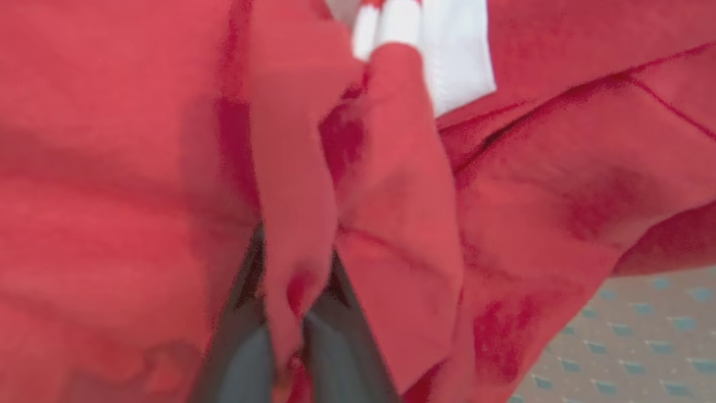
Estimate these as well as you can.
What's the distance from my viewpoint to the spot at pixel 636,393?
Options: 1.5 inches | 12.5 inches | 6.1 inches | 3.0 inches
6.1 inches
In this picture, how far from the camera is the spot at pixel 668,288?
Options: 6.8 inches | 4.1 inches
6.8 inches
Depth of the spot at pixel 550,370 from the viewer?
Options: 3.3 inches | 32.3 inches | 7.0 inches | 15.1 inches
7.0 inches
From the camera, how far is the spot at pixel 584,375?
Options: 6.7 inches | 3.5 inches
6.7 inches
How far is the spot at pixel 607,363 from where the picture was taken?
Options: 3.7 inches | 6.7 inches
6.7 inches
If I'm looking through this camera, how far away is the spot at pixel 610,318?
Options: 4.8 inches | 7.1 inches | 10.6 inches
7.1 inches
